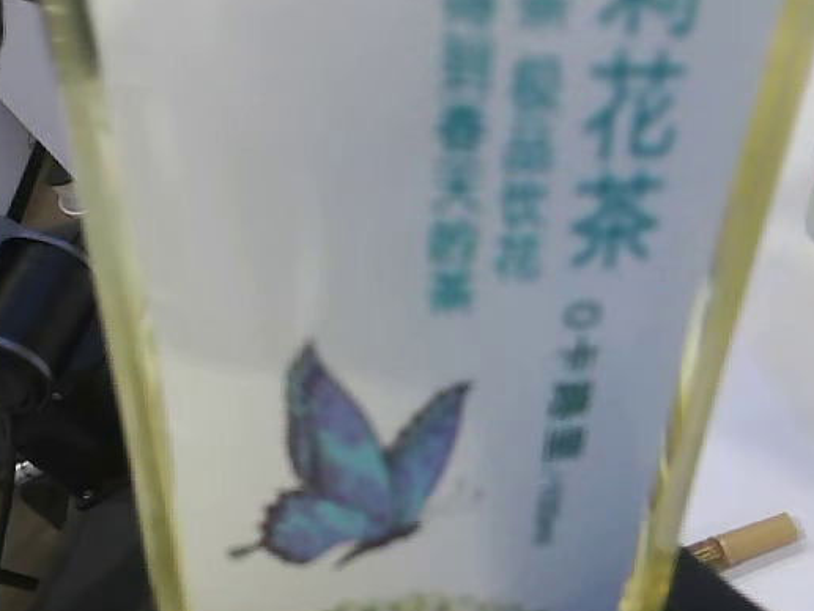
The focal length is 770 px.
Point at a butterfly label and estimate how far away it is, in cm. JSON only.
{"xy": [350, 455], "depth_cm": 5.8}
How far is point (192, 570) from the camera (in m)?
0.065
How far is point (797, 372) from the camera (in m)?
0.403
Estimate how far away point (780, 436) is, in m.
0.384
